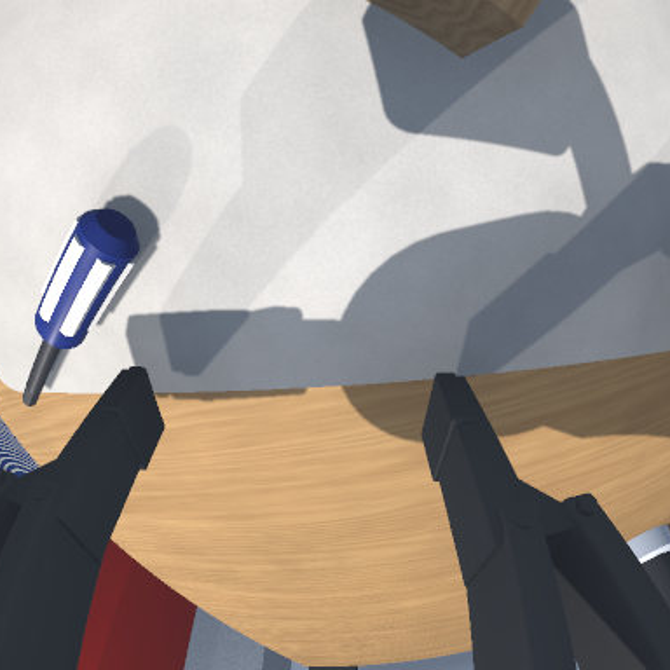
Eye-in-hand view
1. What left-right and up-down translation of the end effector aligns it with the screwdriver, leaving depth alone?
Left 47 mm; up 38 mm.
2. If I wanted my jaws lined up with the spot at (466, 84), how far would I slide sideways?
Right 41 mm.
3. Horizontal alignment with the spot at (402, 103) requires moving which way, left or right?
Right.
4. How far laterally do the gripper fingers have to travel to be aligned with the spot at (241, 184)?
Left 9 mm.
